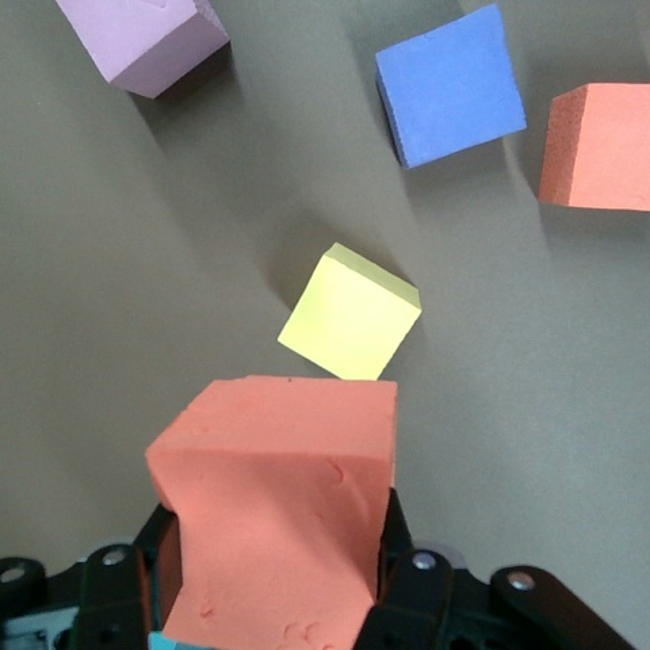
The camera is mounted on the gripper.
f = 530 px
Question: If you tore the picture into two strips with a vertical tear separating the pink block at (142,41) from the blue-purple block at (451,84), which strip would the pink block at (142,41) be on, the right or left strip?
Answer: left

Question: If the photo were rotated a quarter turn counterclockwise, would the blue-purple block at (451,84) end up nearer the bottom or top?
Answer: top

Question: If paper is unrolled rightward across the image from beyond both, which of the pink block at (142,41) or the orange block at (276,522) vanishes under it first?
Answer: the pink block

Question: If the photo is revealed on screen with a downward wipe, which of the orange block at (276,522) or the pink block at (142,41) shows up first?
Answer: the pink block

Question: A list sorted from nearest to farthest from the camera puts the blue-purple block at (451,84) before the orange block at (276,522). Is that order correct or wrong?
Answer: wrong

